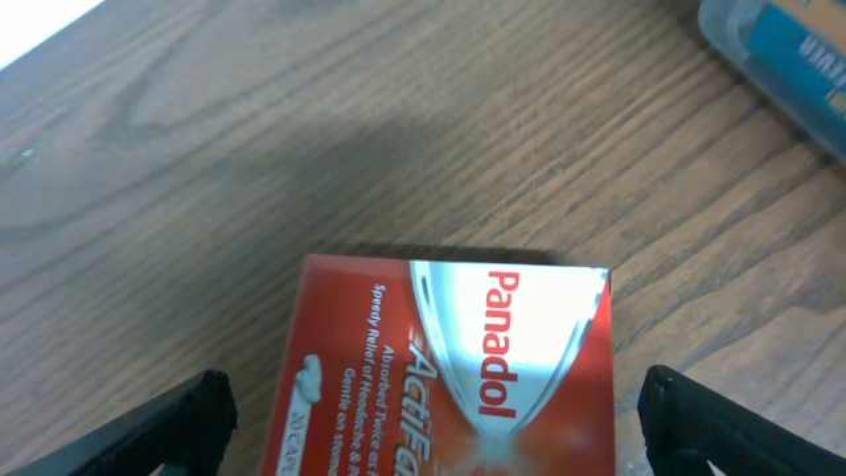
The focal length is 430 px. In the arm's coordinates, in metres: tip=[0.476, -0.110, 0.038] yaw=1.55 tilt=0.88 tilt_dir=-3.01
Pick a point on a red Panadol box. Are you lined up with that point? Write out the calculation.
Red Panadol box: at (447, 365)
Spot straight below the gripper: (431, 395)
Error right in the image: about 0.004 m
Error up in the image: about 0.007 m
Image right, in the arm's axes = (cos(yaw), sin(yaw)) = (cos(1.55), sin(1.55)) = (0.021, 1.000)
Image up, in the arm's axes = (-sin(yaw), cos(yaw)) = (-1.000, 0.021)
Move = error right * image right + error up * image up = 0.004 * (0.021, 1.000) + 0.007 * (-1.000, 0.021) = (-0.007, 0.004) m
New position = tip + move = (0.476, -0.110) + (-0.007, 0.004) = (0.469, -0.106) m
Length of the move = sqrt((-0.007)^2 + 0.004^2) = 0.008 m
Lined up (within 0.02 m)? 0.008 < 0.02, so yes
